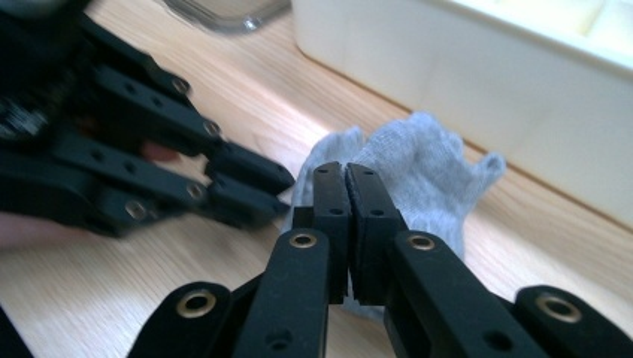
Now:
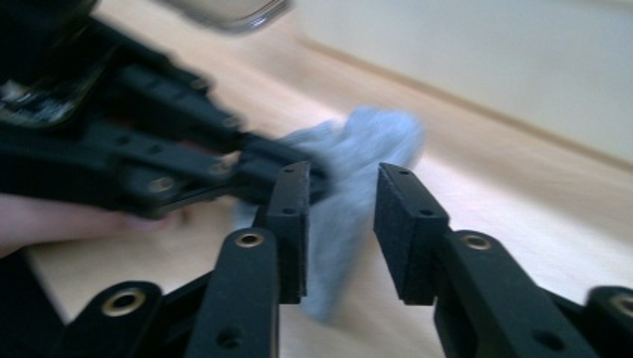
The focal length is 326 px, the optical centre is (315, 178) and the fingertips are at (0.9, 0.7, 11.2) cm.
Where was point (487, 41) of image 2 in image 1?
[489, 82]
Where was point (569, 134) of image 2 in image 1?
[551, 178]
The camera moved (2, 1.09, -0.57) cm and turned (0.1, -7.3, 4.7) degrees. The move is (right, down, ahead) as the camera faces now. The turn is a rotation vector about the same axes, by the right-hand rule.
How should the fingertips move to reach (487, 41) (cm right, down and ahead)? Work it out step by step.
Match in image 1: (489, 82)
Lens distortion: small
Corrected for the turn = (489, 82) rotated by (-0.1, 7.3, -4.7) degrees = (537, 58)
Disparity in x = 537 - 487 = 50 px
Pixels from centre = 537 - 315 = 222 px
Depth = (focal length * move right - pixels from centre * move ahead) / disparity = (326 * 2 - 222 * (-0.57)) / 50 = (652 - (-126.54)) / 50 = 778.54 / 50 = 15.6 cm
Right of the camera ~ 8.3 cm
Down from the camera ~ -6.7 cm
Offset = (right, down, depth) - fingertips = (8.3, -6.7, 15.6) - (0.9, 0.7, 11.2) = (7.4, -7.4, 4.4) cm
If I closed now, would that point be between the fingertips? no
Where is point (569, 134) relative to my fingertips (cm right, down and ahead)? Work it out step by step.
Match in image 1: (551, 178)
Lens distortion: small
Corrected for the turn = (551, 178) rotated by (-0.1, 7.3, -4.7) degrees = (620, 155)
Disparity in x = 620 - 569 = 51 px
Pixels from centre = 620 - 315 = 305 px
Depth = (focal length * move right - pixels from centre * move ahead) / disparity = (326 * 2 - 305 * (-0.57)) / 51 = (652 - (-173.85)) / 51 = 825.85 / 51 = 16.2 cm
Right of the camera ~ 12.8 cm
Down from the camera ~ -2.2 cm
Offset = (right, down, depth) - fingertips = (12.8, -2.2, 16.2) - (0.9, 0.7, 11.2) = (11.9, -2.9, 5.0) cm
If I closed now, would that point be between the fingertips? no
